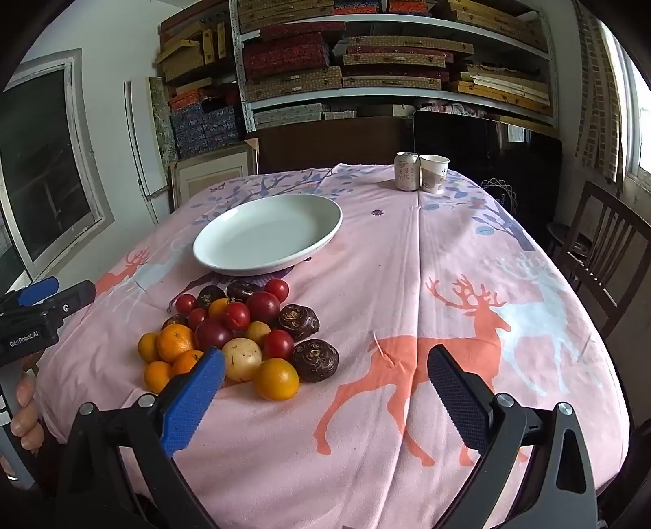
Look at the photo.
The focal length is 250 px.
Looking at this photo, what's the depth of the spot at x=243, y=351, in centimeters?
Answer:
21.0
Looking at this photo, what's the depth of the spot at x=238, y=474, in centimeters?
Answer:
13.5
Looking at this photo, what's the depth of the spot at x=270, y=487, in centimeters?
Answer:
12.6
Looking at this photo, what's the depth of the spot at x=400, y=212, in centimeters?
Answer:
46.5
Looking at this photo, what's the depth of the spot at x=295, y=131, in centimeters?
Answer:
121.2
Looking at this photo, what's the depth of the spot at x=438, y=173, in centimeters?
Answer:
50.2
